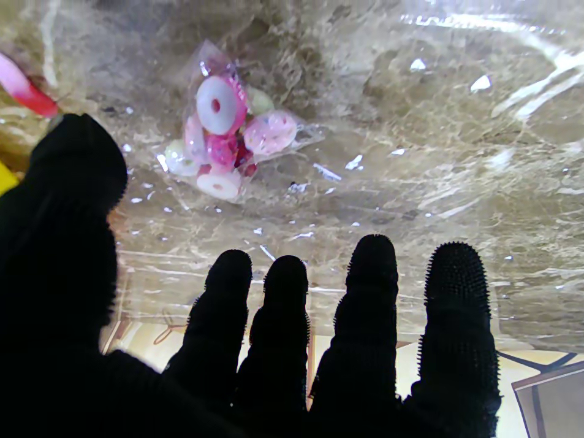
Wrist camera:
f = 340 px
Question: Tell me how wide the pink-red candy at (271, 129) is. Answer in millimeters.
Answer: 25 mm

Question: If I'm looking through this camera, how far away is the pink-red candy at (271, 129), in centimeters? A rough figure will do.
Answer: 15 cm

